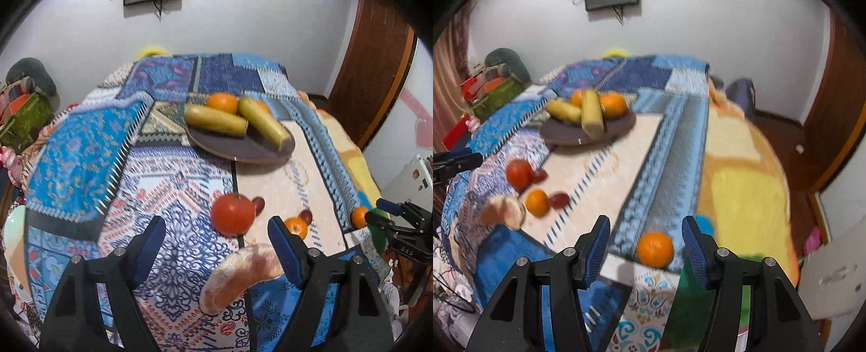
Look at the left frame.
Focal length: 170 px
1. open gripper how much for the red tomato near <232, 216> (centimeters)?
Somewhere near 5cm.
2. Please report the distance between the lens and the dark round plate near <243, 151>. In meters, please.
Roughly 0.26m from the viewpoint.
